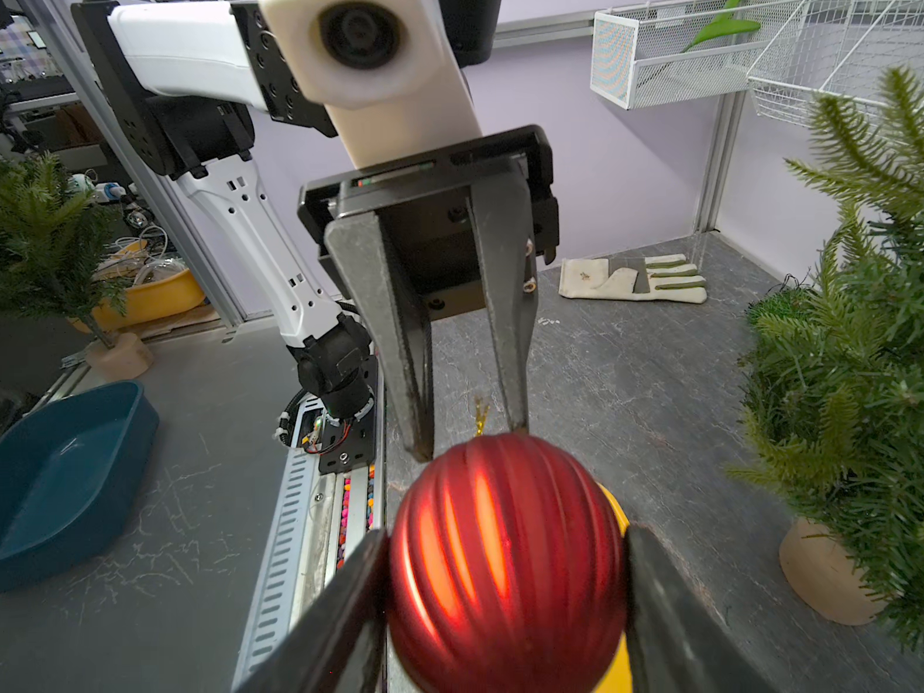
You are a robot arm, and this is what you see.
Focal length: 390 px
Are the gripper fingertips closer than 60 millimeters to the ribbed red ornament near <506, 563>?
yes
